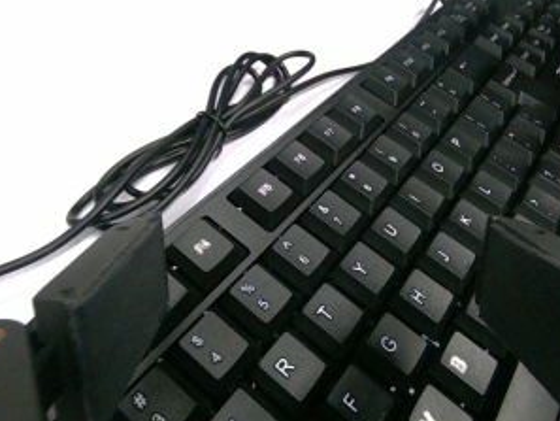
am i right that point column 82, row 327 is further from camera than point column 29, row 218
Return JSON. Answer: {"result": false}
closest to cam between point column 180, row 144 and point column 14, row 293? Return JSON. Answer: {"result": "point column 14, row 293"}
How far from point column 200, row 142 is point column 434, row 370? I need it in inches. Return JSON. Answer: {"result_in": 4.5}
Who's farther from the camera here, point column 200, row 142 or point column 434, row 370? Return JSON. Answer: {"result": "point column 200, row 142"}
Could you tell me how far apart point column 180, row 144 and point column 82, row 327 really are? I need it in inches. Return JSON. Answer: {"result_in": 4.4}
